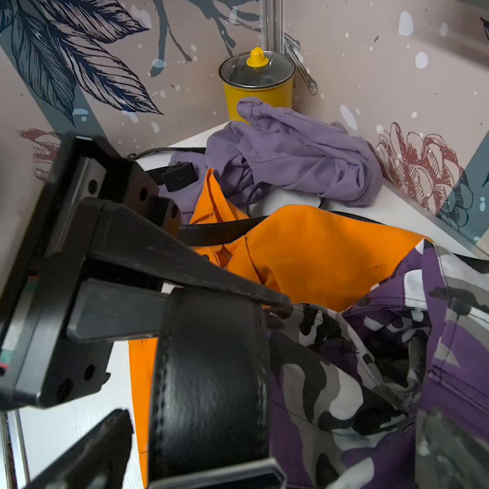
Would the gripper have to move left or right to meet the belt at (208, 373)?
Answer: Left.
